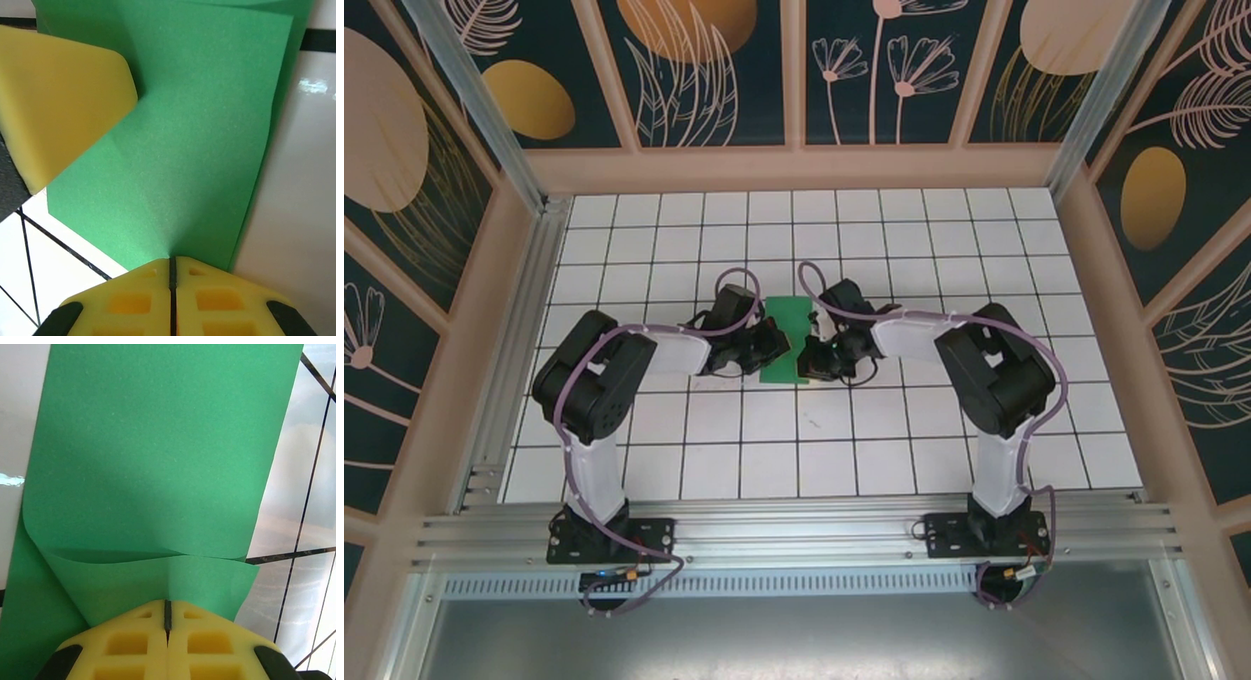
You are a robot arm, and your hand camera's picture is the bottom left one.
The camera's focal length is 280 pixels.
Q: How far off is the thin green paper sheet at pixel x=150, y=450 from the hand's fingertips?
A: 5.5 centimetres
